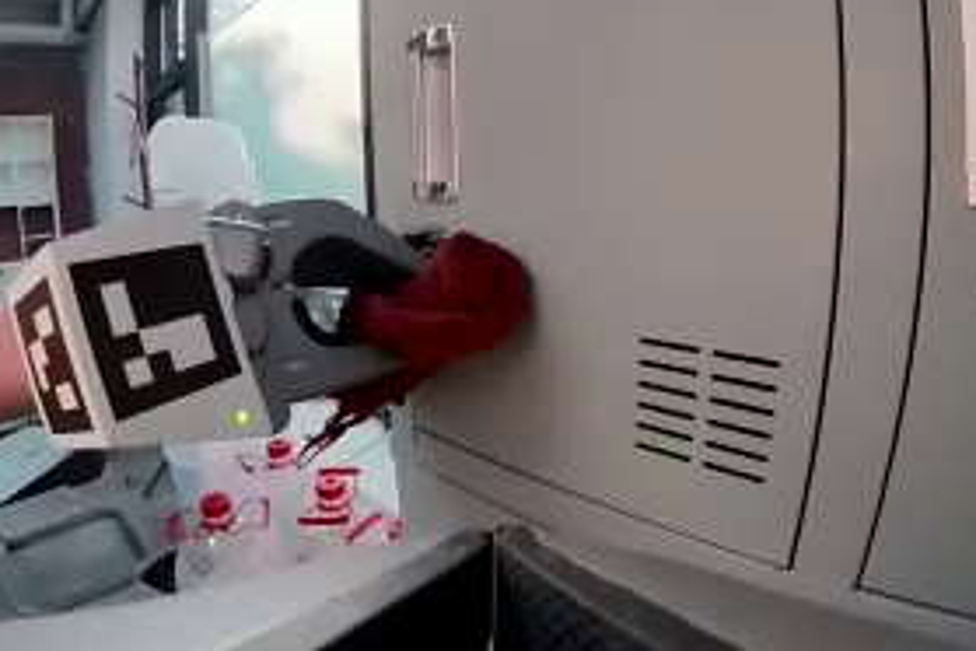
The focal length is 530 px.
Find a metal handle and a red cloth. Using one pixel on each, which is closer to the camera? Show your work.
Metal handle: at (435, 43), depth ≈ 30.8 cm
Red cloth: at (460, 306), depth ≈ 26.1 cm
Comparison: 26.1 < 30.8
Closer: red cloth
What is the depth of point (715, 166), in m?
0.214
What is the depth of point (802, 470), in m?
0.202
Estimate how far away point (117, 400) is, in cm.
14.2
